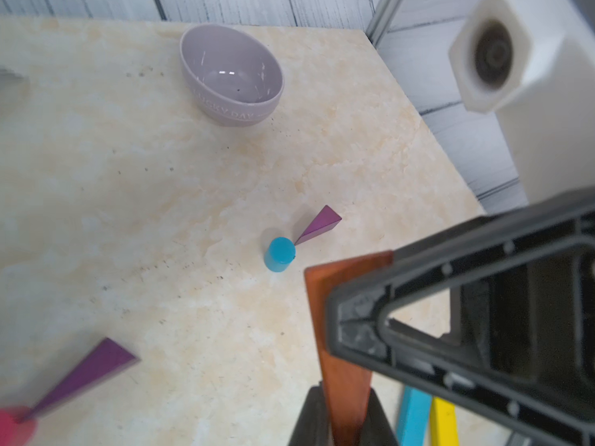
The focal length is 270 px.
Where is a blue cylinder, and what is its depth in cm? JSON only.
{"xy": [280, 253], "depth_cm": 28.1}
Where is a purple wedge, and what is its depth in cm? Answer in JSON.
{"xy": [320, 224], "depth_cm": 32.2}
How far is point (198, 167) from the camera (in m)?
0.307
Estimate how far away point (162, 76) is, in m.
0.331
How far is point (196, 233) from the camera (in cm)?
28.1
